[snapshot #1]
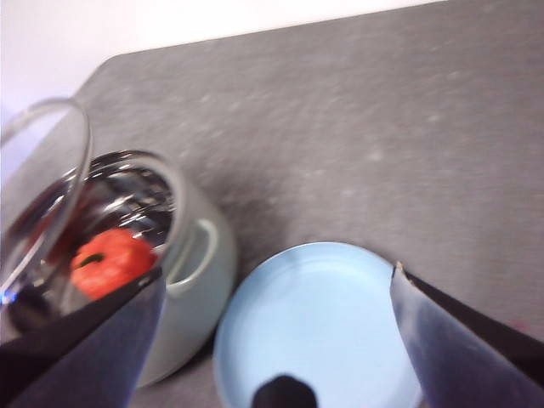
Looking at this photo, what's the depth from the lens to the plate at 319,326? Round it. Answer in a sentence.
Relative to the camera, the plate at 319,326 sits at a depth of 0.38 m.
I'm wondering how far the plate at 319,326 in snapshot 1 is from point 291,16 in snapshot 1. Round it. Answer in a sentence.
Going straight from point 291,16 in snapshot 1 to the plate at 319,326 in snapshot 1 covers 0.60 m.
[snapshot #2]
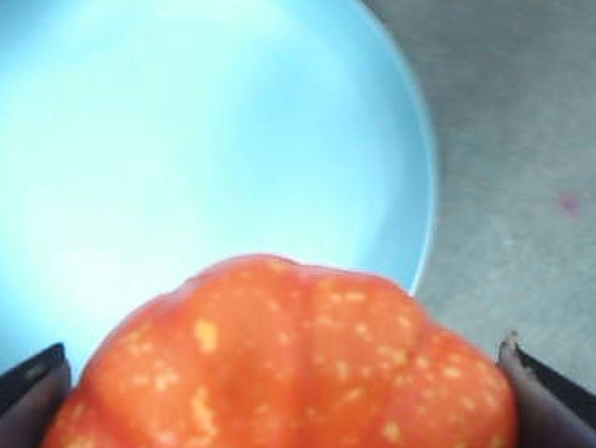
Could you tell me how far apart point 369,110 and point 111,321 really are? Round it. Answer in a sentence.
The actual distance between point 369,110 and point 111,321 is close to 0.14 m.
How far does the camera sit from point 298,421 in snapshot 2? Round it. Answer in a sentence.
The range from the camera to point 298,421 in snapshot 2 is 0.10 m.
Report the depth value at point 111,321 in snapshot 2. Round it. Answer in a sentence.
Point 111,321 in snapshot 2 has a depth from the camera of 0.29 m.
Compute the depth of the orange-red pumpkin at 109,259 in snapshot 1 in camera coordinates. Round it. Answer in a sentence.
Looking through the camera, the orange-red pumpkin at 109,259 in snapshot 1 is about 0.39 m away.
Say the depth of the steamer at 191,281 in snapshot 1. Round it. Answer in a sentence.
The camera sees the steamer at 191,281 in snapshot 1 at a depth of 0.32 m.
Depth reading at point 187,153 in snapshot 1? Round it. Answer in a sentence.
The estimated depth of point 187,153 in snapshot 1 from the camera is 0.62 m.
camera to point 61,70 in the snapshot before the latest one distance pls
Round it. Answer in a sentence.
Measured from the camera, point 61,70 in the snapshot before the latest one is 1.08 m away.
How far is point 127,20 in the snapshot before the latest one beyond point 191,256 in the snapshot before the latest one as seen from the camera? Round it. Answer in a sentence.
The front-to-back separation from point 191,256 in the snapshot before the latest one back to point 127,20 in the snapshot before the latest one is 0.54 m.
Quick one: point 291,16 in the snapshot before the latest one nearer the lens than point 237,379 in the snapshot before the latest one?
No
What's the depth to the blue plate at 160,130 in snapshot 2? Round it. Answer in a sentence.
The blue plate at 160,130 in snapshot 2 has a depth from the camera of 0.29 m.
